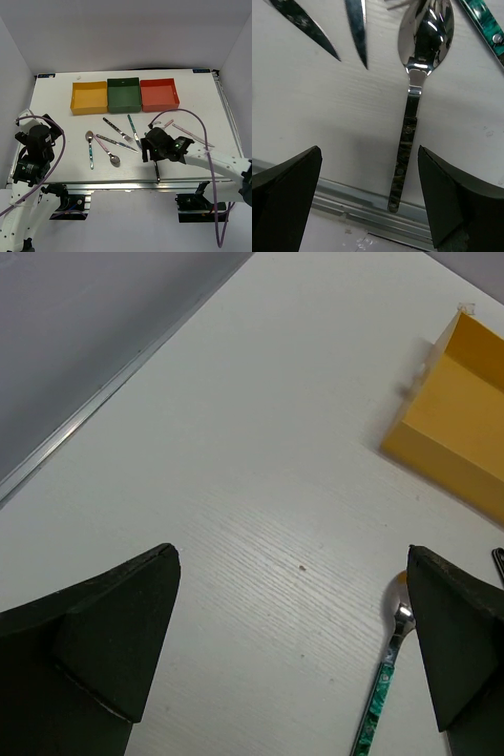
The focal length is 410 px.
Q1. Sideways adjustment for the teal-handled spoon at [384, 688] (millimetres)? Roughly is fine.
A1. right: 76 millimeters

Q2. How far in front of the end effector tip, along its axis, is the teal-handled spoon at [384, 688] (millimetres)? Roughly is fine.
A2. about 26 millimeters

